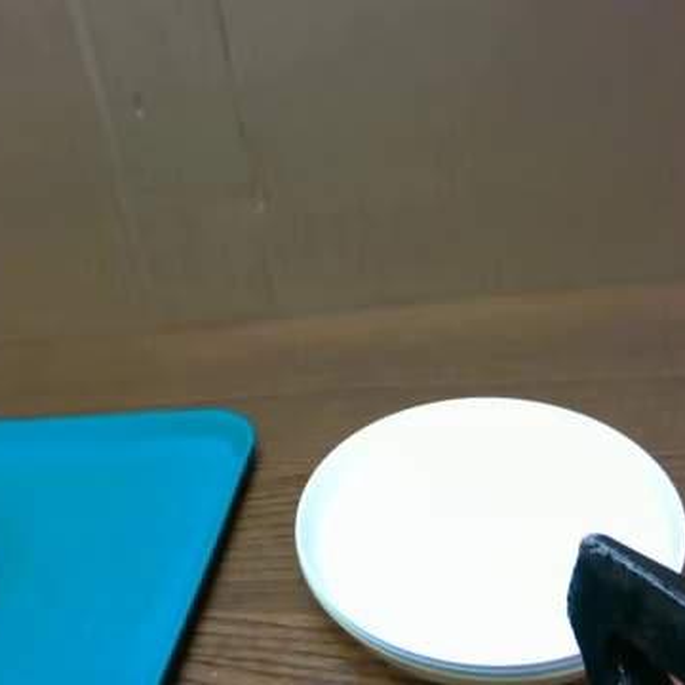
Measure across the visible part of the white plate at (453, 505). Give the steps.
Actual size ≈ 17.4 cm
Edges: (300, 510), (682, 563)
Size in pixels = sqrt((682 - 300)^2 + (563 - 510)^2) = 386 px
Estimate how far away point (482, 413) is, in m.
0.37
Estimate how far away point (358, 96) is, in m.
0.56
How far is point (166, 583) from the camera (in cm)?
34.2
